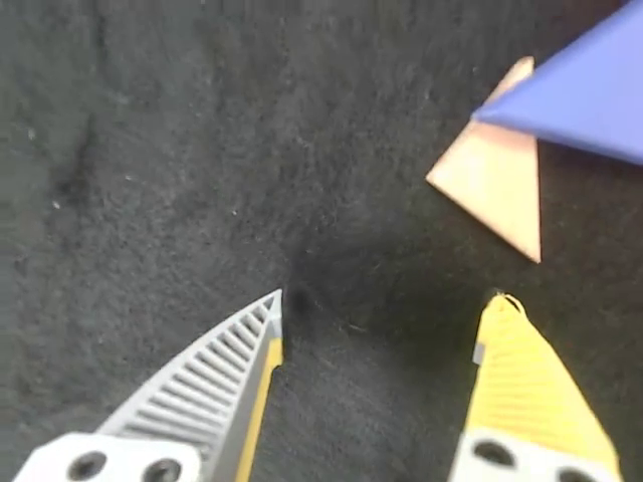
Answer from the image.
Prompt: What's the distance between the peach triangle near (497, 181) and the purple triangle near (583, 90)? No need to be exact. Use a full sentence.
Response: The 3D distance between the peach triangle near (497, 181) and the purple triangle near (583, 90) comes to 26 millimeters.

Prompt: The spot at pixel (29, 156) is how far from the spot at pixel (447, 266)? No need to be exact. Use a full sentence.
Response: Measured point to point, the spot at pixel (447, 266) and the spot at pixel (29, 156) are 118 millimeters apart.

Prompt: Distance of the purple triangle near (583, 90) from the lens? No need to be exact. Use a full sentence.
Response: Looking through the camera, the purple triangle near (583, 90) is about 102 millimeters away.

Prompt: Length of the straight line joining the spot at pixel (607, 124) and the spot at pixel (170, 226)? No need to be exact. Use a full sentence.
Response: The direct distance between the spot at pixel (607, 124) and the spot at pixel (170, 226) works out to 112 millimeters.

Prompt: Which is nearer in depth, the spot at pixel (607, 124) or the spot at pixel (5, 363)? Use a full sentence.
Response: For the spot at pixel (607, 124) versus the spot at pixel (5, 363), closer to the camera is the spot at pixel (607, 124).

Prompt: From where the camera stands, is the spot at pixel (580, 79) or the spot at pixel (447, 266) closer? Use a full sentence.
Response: Out of the spot at pixel (580, 79) and the spot at pixel (447, 266), closest to the camera is the spot at pixel (580, 79).

